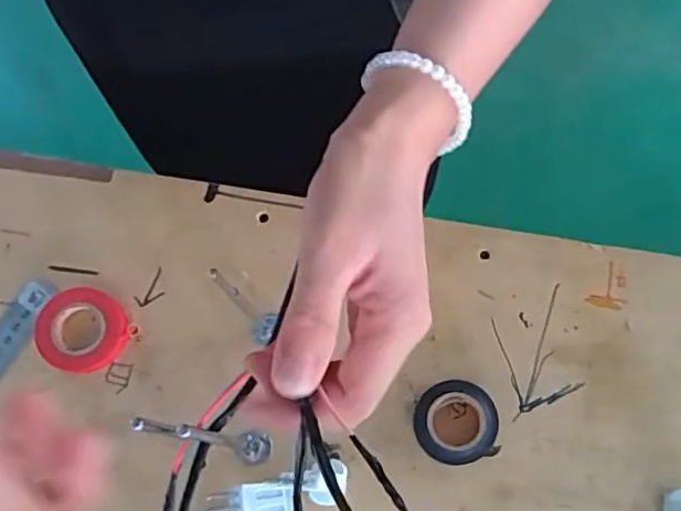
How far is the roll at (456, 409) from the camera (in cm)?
40.1
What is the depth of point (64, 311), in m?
0.419
